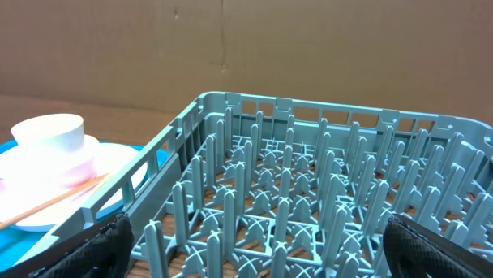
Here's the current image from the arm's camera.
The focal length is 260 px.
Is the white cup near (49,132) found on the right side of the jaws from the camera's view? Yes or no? no
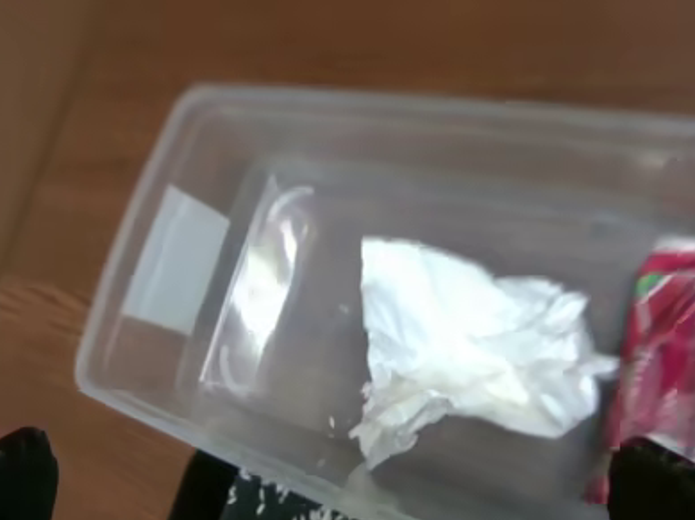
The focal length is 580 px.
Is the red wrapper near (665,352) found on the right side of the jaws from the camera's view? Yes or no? yes
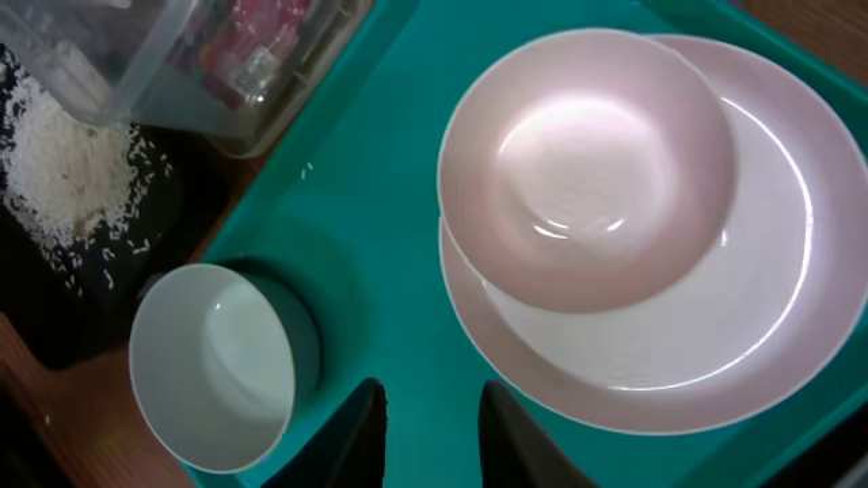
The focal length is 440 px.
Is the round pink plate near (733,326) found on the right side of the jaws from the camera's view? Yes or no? yes
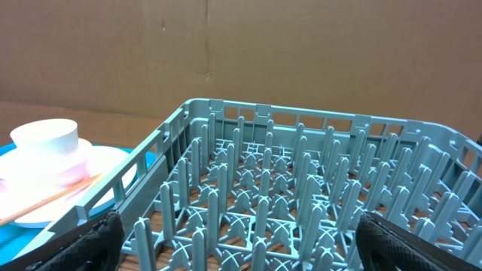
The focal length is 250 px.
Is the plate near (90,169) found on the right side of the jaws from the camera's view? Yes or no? no
